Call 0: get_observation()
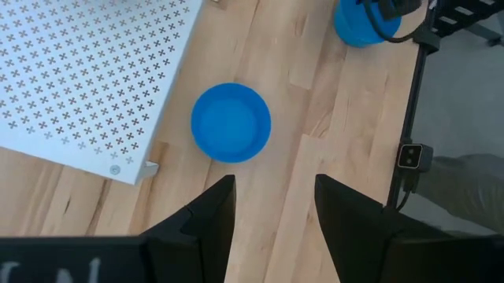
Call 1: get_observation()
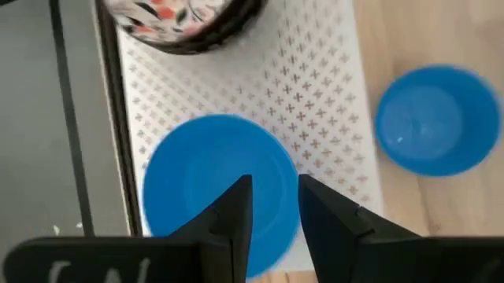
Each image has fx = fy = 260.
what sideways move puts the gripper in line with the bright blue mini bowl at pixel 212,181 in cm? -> 4.7 left
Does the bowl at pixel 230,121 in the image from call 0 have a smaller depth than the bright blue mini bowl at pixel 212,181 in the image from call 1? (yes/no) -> no
